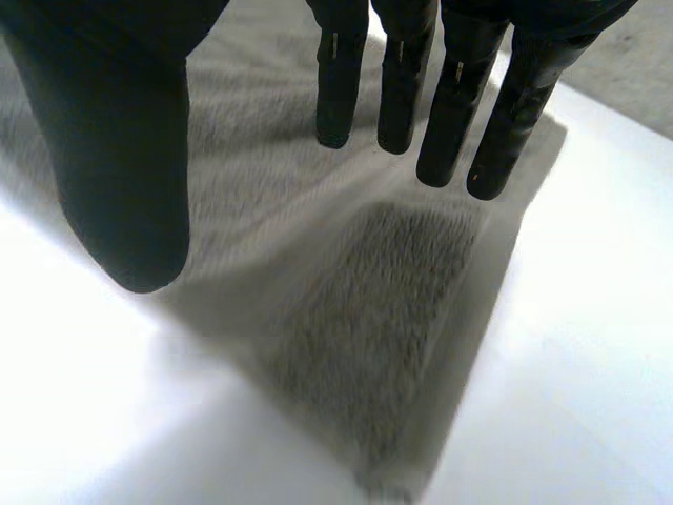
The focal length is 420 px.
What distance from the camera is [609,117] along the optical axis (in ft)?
1.732

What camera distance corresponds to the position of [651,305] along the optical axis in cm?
26.8

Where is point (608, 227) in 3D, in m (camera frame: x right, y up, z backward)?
(0.213, 0.016, -0.317)

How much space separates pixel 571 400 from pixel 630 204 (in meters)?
0.226

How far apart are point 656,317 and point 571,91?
41.9cm

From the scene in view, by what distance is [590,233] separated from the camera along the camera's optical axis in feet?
1.007

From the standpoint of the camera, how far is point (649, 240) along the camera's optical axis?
314mm

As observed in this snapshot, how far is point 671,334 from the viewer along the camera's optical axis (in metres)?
0.255

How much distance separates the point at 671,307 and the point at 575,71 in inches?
17.07

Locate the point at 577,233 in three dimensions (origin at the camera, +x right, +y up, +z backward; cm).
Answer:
(18.2, 1.2, -30.5)

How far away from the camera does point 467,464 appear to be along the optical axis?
0.184 metres

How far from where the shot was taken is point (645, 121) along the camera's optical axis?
21.32 inches

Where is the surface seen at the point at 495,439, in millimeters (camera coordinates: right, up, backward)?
(77, -90, -194)

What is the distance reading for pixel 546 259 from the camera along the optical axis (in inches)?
10.98

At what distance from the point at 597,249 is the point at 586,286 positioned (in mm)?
43

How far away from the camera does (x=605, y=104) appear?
0.563 metres
